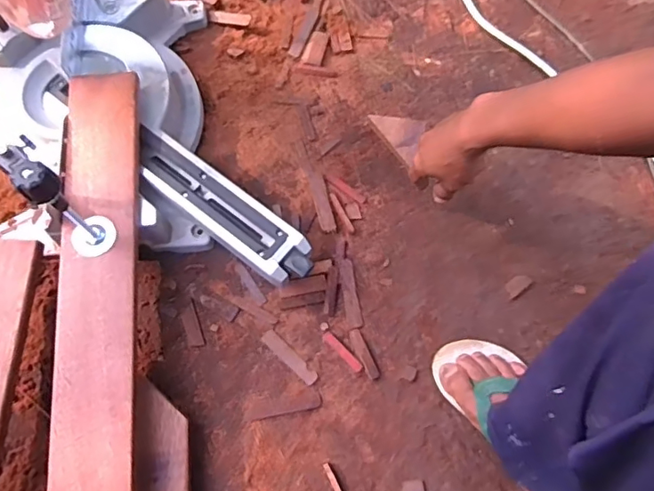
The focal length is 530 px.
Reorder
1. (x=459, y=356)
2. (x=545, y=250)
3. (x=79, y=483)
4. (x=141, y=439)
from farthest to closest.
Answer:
(x=545, y=250) → (x=459, y=356) → (x=141, y=439) → (x=79, y=483)

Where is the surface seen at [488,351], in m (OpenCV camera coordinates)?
(0.202, 0.134, 0.668)

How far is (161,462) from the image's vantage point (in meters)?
0.591

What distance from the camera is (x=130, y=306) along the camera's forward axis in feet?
2.001

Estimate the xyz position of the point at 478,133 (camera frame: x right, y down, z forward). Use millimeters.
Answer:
(143, -106, 509)

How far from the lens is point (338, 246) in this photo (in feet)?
2.401

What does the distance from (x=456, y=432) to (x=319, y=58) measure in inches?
23.17

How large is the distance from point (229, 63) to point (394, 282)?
43.1cm

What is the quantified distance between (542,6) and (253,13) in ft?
1.597

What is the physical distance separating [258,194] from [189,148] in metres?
0.117

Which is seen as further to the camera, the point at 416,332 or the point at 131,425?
the point at 416,332

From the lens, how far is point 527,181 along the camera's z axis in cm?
79.5

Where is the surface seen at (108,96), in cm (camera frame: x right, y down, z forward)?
(-28.2, -19.2, 67.5)

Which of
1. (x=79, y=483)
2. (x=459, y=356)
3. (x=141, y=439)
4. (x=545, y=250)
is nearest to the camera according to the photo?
(x=79, y=483)

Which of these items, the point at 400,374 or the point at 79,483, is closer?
the point at 79,483

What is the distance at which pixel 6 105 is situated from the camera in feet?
2.278

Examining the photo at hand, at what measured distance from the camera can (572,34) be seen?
882 mm

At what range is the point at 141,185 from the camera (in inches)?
27.03

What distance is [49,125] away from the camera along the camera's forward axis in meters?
0.694

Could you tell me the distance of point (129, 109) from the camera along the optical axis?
26.83 inches

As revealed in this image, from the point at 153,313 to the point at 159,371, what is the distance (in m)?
0.076

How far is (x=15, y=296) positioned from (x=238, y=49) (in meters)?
0.493
